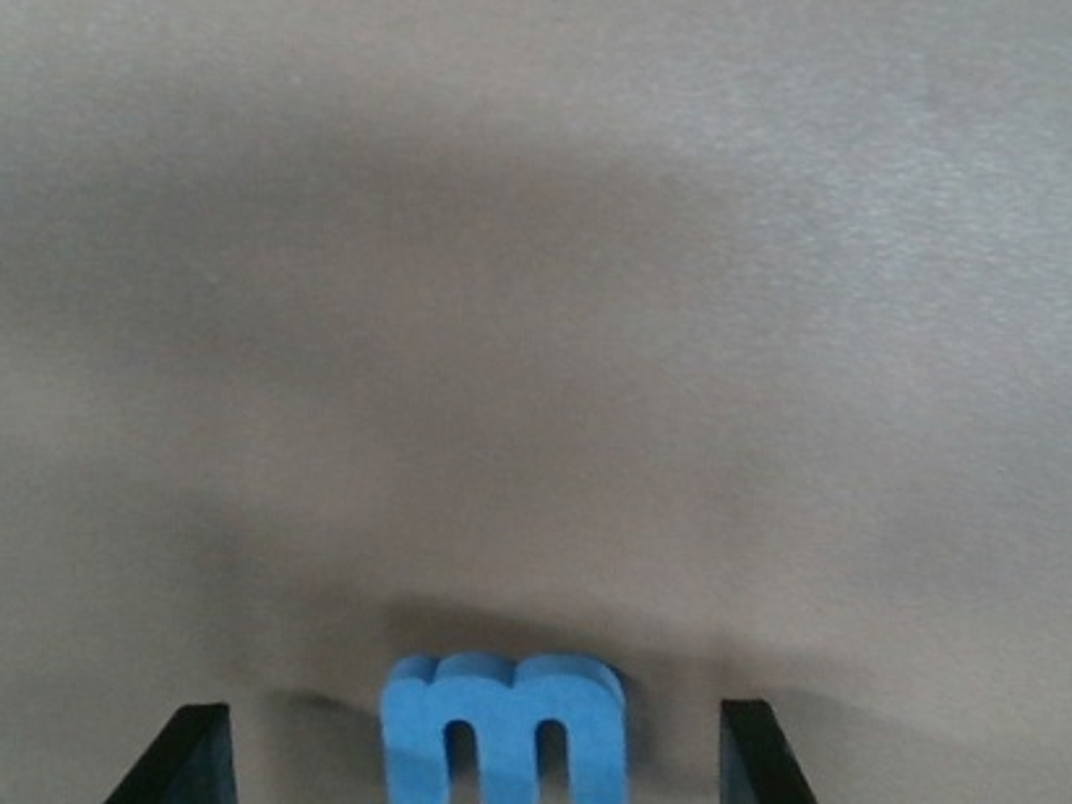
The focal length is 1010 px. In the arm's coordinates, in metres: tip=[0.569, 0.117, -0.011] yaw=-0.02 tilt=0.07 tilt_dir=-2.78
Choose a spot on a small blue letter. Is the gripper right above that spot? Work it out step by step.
Small blue letter: pixel (491, 693)
Spot straight below the gripper: (473, 737)
Offset right in the picture: about 0.005 m
Offset up in the picture: about 0.013 m
Picture right, in the arm's axes = (cos(yaw), sin(yaw)) = (cos(-0.02), sin(-0.02)) = (1.000, -0.020)
Picture up, in the arm's axes = (-sin(yaw), cos(yaw)) = (0.020, 1.000)
Move = offset right * picture right + offset up * picture up = 0.005 * (1.000, -0.020) + 0.013 * (0.020, 1.000) = (0.005, 0.013) m
New position = tip + move = (0.569, 0.117) + (0.005, 0.013) = (0.574, 0.130) m
Length of the move = sqrt(0.005^2 + 0.013^2) = 0.014 m
Lined up (within 0.02 m)? 0.014 < 0.02, so yes
